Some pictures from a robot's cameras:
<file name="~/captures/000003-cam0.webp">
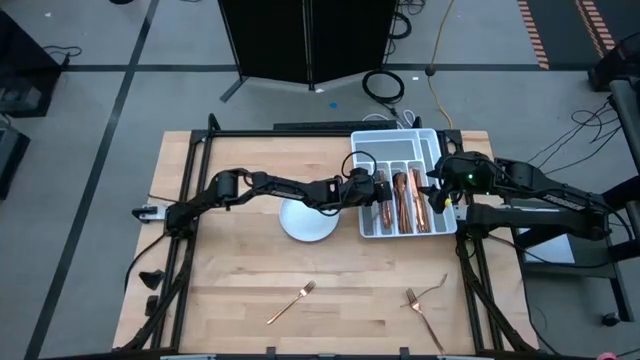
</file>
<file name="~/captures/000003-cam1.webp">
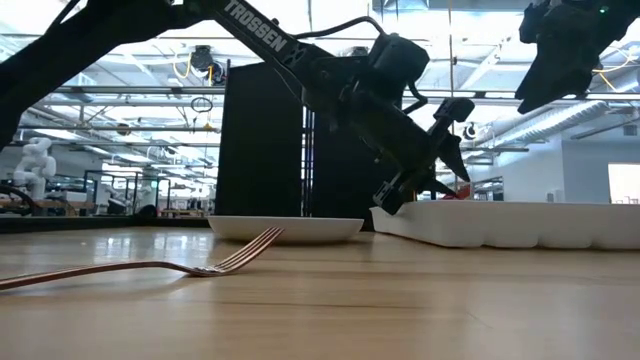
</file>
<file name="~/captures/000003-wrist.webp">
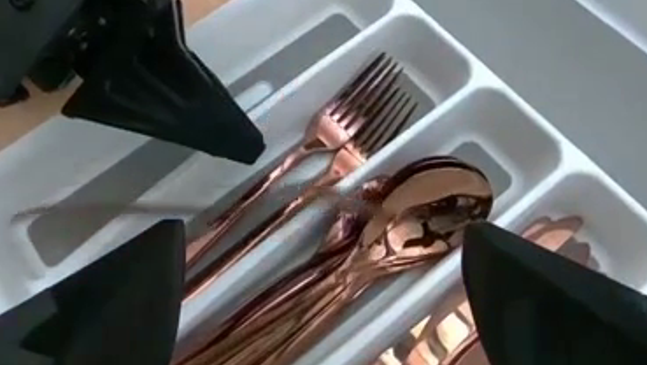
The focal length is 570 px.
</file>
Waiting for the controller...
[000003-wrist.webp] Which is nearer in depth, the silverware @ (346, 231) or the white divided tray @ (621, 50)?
silverware

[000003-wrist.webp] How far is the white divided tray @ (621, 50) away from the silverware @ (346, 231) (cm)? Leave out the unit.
20.0

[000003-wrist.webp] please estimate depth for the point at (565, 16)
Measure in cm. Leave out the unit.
35.1

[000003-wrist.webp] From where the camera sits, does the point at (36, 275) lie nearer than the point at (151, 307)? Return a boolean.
False

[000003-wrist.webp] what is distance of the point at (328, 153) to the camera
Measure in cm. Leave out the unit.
31.5

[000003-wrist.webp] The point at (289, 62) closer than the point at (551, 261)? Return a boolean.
False

